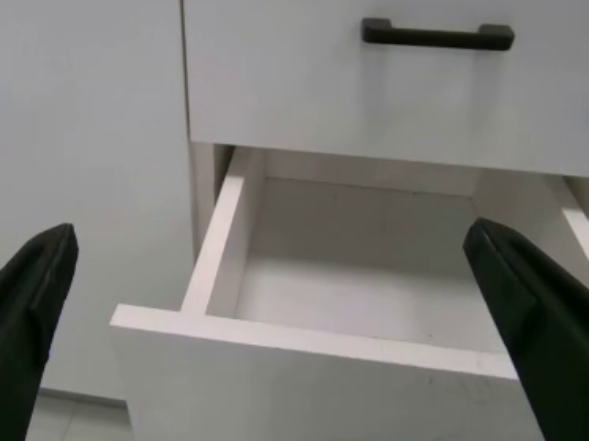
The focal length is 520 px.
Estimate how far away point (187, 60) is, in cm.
41.1
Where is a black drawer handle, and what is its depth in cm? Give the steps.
Pixel: (495, 37)
Endpoints: (361, 30), (514, 38)
Size in the image = sqrt((514 - 361)^2 + (38 - 30)^2) = 153 px
True size ≈ 10.2 cm
Distance from the camera = focal length * true size / size in the image = 520 * 10.2 / 153 = 34.7 cm
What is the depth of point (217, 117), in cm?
43.5
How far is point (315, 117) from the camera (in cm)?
42.3
